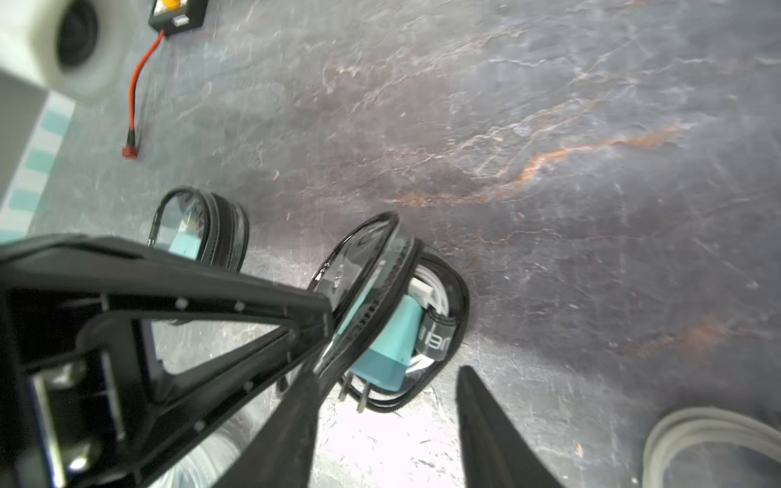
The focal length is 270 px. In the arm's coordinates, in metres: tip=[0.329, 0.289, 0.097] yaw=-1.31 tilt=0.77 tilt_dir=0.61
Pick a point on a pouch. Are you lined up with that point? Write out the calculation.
Pouch: at (448, 304)
Spot straight below the gripper: (422, 360)
Gap right in the image ~ 0.016 m
Gap up in the image ~ 0.030 m
Image right, in the arm's axes = (cos(yaw), sin(yaw)) = (cos(-1.31), sin(-1.31)) = (0.258, -0.966)
Image up, in the arm's axes = (-sin(yaw), cos(yaw)) = (0.966, 0.258)
Move = gap right * image right + gap up * image up = 0.016 * (0.258, -0.966) + 0.030 * (0.966, 0.258) = (0.033, -0.008) m
Goal = tip + move = (0.329, 0.289) + (0.033, -0.008) = (0.362, 0.281) m
Length of the move = sqrt(0.033**2 + (-0.008)**2) = 0.034 m
Lined up (within 0.02 m)? 0.034 >= 0.02, so no
